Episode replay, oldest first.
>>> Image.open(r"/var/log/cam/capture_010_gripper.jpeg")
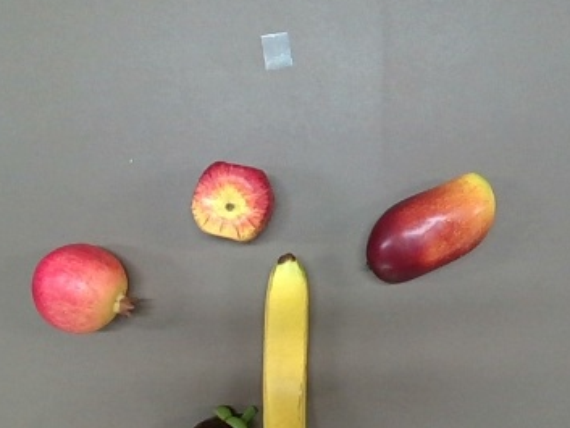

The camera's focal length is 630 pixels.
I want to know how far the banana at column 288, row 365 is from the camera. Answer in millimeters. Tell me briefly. Its depth is about 541 mm.
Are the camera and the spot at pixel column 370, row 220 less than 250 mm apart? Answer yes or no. no
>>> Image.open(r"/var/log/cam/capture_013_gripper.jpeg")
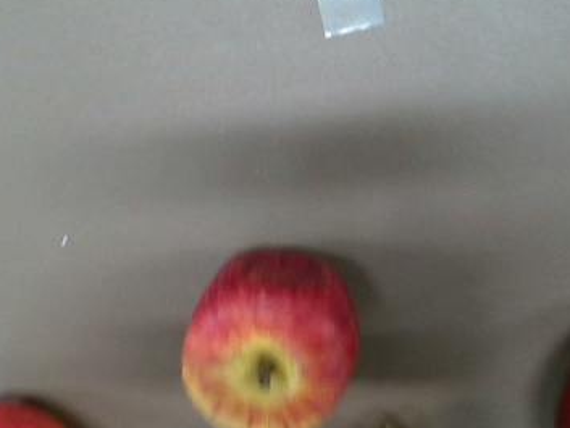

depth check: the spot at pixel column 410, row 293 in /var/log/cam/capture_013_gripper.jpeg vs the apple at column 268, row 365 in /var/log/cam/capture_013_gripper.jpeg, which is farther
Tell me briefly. That's the spot at pixel column 410, row 293 in /var/log/cam/capture_013_gripper.jpeg.
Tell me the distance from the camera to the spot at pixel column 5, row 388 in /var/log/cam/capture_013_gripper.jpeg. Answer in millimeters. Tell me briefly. I'd estimate 306 mm.
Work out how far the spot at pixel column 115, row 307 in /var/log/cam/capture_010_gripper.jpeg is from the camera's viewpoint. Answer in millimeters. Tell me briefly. Around 538 mm.
